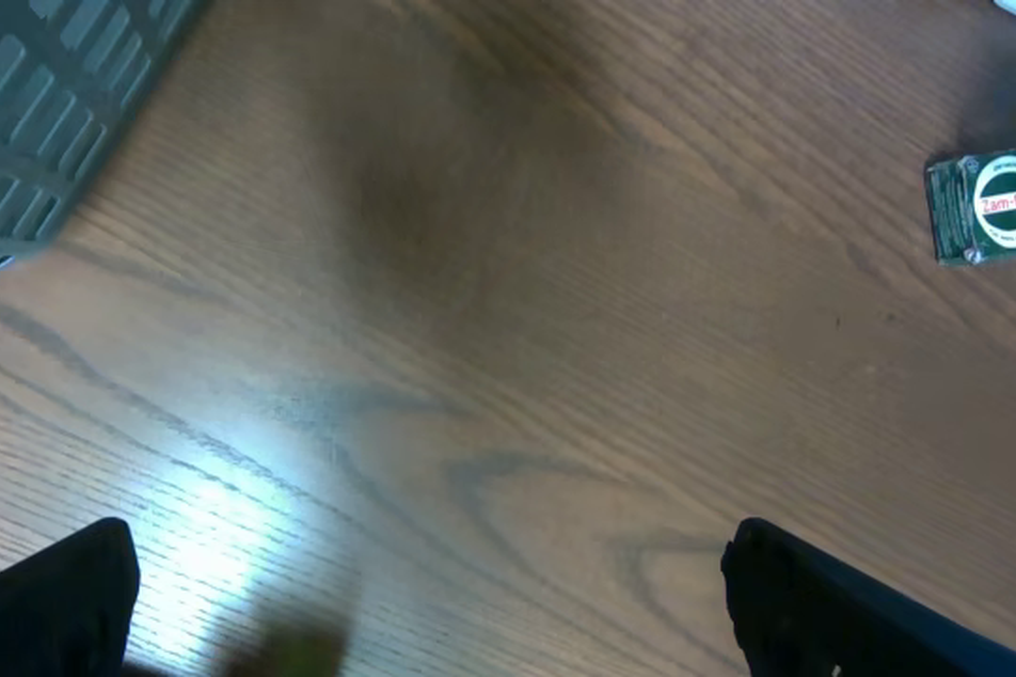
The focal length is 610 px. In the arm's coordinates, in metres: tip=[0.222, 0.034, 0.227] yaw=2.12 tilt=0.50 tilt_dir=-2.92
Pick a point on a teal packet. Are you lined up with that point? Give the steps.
Teal packet: at (975, 181)
Where the gripper would land: (346, 405)
Offset right in the picture ≈ 0.369 m
Offset up in the picture ≈ 0.136 m
Picture right, in the arm's axes = (cos(yaw), sin(yaw)) = (cos(2.12), sin(2.12)) = (-0.522, 0.853)
Picture up, in the arm's axes = (-sin(yaw), cos(yaw)) = (-0.853, -0.522)
Move = offset right × picture right + offset up × picture up = 0.369 × (-0.522, 0.853) + 0.136 × (-0.853, -0.522) = (-0.309, 0.244) m
Goal = tip + move = (0.222, 0.034) + (-0.309, 0.244) = (-0.087, 0.278) m
Distance to move = √((-0.309)² + 0.244²) = 0.394 m
Lined up (within 0.02 m)? 0.394 ≥ 0.02, so no
